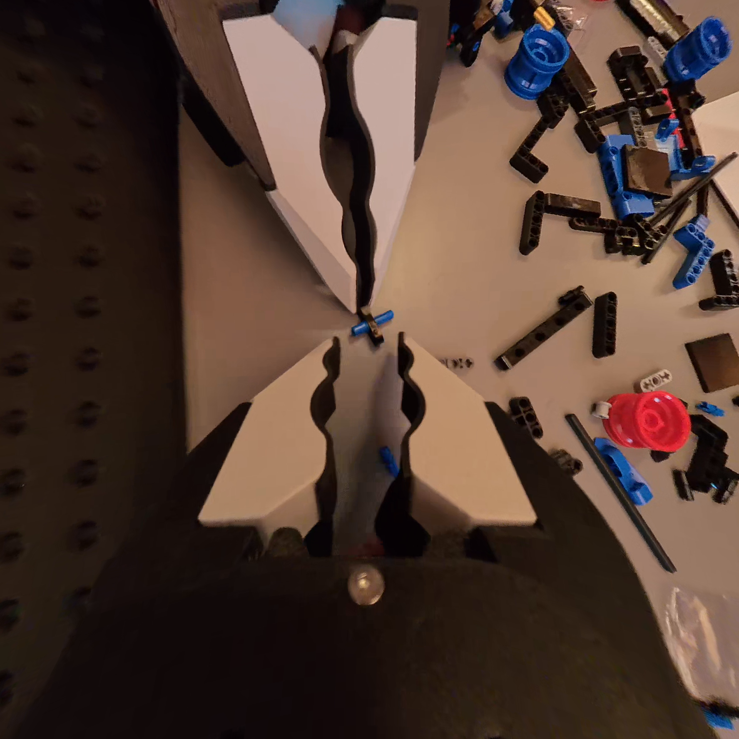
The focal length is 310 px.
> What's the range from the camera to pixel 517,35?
Maybe 21.3 cm.
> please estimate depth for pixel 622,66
It's about 21.4 cm away.
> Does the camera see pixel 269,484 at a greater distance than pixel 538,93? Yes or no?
No
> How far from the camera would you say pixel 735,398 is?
Around 18.7 cm.
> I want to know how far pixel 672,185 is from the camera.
21.3 cm.
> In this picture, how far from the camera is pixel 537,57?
Pixel 537,57 sits about 19.8 cm away.
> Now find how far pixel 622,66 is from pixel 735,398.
Estimated: 23.3 cm.
